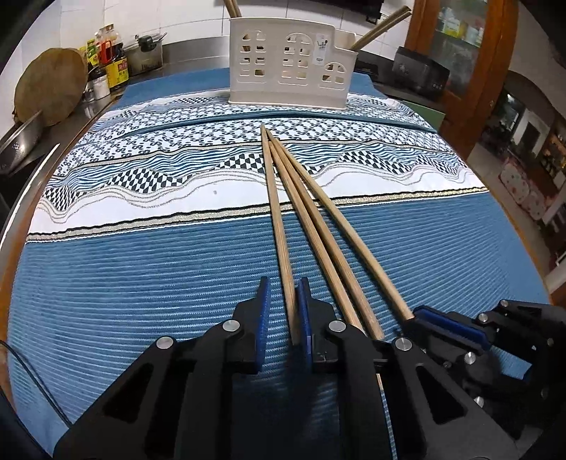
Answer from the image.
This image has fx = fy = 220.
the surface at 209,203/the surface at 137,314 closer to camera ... surface at 137,314
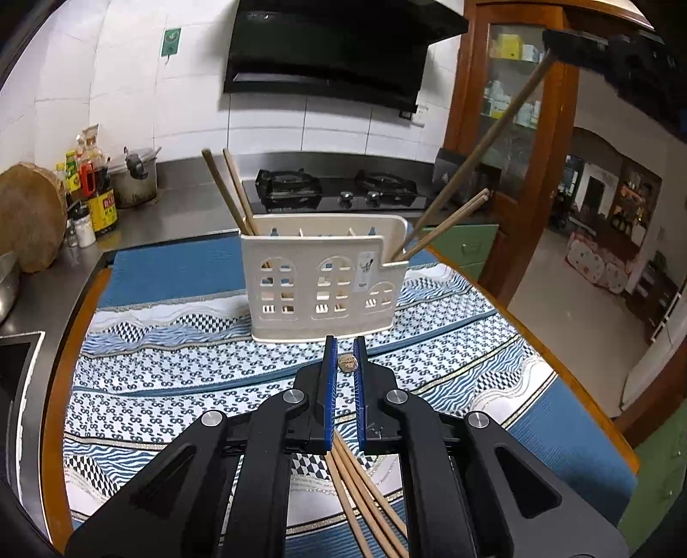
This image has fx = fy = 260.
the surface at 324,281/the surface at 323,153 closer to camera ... surface at 324,281
